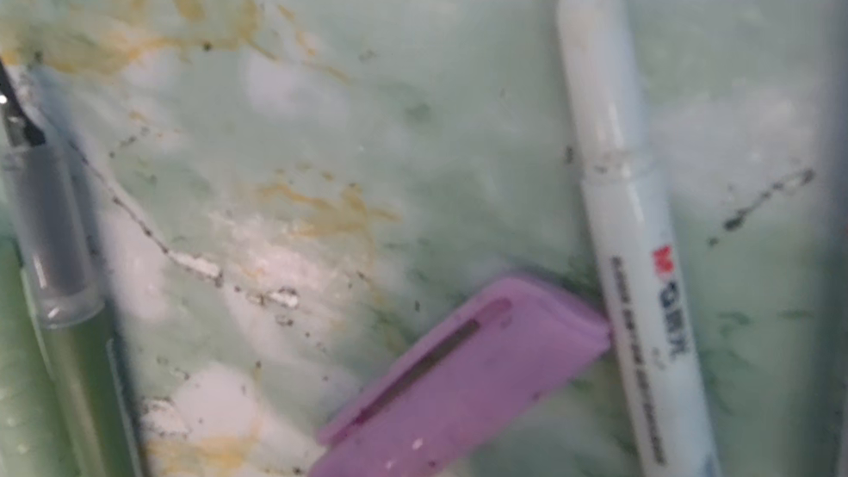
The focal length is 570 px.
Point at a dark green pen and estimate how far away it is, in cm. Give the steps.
Location: (63, 279)
Edges: (45, 357), (114, 342)
Apparent size = √((114 - 45)² + (357 - 342)²) = 71 px
Actual size ≈ 1.3 cm
Distance from the camera = focal length · actual size / apparent size = 570 · 1.3 / 71 = 10.4 cm
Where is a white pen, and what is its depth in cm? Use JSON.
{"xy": [625, 193], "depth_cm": 7.4}
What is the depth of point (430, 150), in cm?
8.8
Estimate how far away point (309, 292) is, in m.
0.10
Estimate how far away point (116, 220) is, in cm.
10.7
